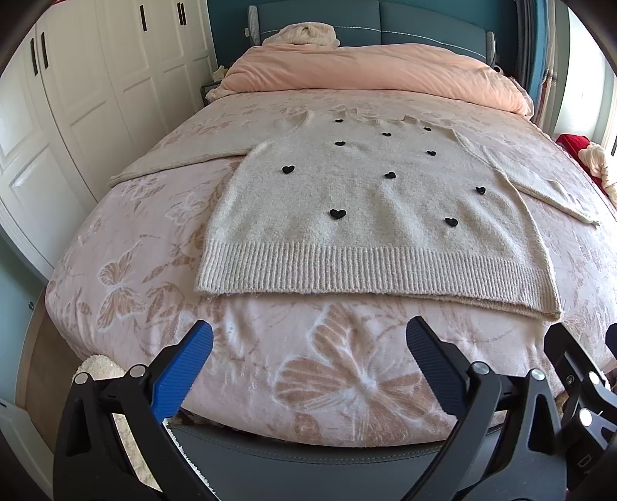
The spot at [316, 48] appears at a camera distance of 820 millimeters.
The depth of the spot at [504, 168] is 394 millimeters.
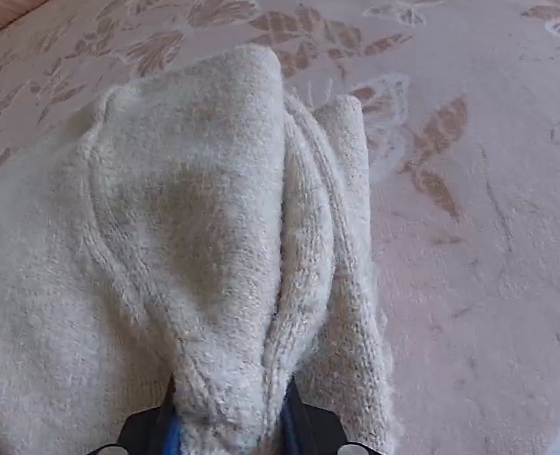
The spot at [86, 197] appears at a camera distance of 161 millimeters.
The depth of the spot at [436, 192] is 186 millimeters.
